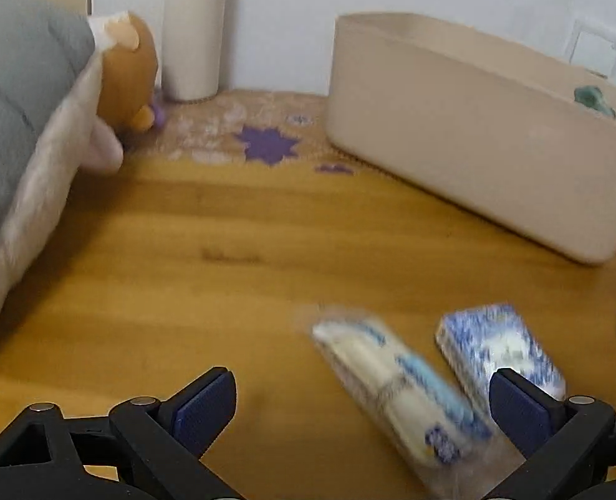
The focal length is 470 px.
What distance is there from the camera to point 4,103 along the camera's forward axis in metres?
0.197

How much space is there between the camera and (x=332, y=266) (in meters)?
0.290

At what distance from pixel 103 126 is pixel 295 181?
0.511 ft

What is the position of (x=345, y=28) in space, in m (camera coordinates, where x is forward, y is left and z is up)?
(0.338, -0.025, 0.173)

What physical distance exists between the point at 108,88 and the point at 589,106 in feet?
1.363

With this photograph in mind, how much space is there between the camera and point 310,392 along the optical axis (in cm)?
21.6

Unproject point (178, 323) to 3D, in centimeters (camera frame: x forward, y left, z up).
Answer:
(24.0, 6.9, -3.8)

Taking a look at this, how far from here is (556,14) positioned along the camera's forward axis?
468 millimetres

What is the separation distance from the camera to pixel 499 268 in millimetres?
308

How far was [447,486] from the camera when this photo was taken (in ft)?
0.532

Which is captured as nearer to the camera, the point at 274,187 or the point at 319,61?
the point at 274,187

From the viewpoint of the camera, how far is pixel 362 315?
0.260 meters

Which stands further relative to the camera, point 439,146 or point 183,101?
point 183,101

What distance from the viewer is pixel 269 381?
21.8 cm

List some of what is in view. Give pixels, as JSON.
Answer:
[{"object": "long clear-wrapped packet", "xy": [402, 391]}]

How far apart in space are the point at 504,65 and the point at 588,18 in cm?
17.1

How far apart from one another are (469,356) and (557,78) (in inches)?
14.15
